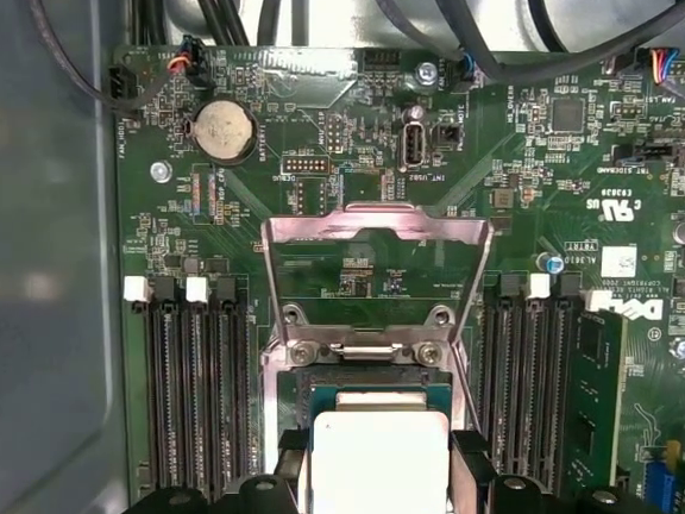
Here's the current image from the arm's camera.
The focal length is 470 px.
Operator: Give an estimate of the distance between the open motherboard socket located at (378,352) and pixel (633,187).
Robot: 113mm.
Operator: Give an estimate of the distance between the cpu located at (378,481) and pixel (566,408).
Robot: 82mm.
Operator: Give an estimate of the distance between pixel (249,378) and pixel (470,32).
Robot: 138mm.
